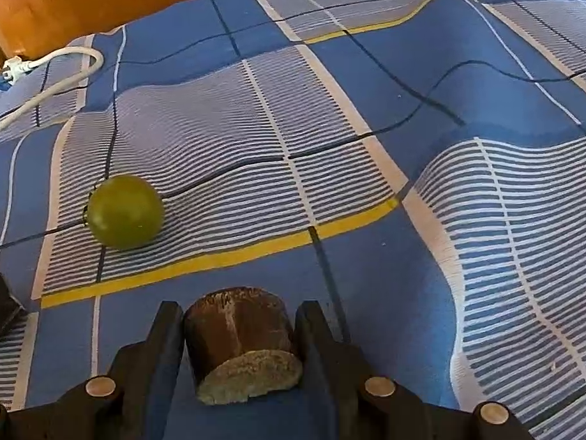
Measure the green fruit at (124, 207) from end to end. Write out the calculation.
Real size ≈ 3.3 cm
Endpoints: (124, 174), (124, 251)
Size in the image = 251 − 174 = 77 px
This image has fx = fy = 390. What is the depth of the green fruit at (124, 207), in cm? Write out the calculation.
Distance from the camera = focal length × real size / size in the image = 390 × 3.3 / 77 = 16.7 cm
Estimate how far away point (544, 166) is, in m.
0.14
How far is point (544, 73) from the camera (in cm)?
17.9
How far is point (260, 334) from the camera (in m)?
0.10
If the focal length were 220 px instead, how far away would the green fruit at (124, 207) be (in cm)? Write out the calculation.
Distance from the camera = focal length × real size / size in the image = 220 × 3.3 / 77 = 9.4 cm
